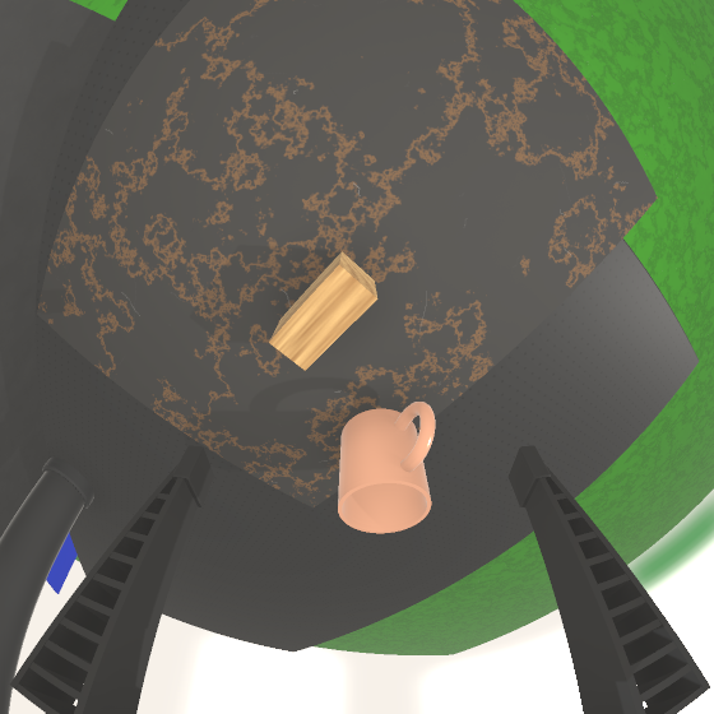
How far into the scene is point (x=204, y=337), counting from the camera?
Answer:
It's 24.1cm away.
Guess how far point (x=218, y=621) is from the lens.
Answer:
Looks like 61.0cm.
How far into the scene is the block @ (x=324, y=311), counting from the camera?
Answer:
I'd say 19.2cm.
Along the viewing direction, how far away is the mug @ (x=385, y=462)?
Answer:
22.0cm, roughly.
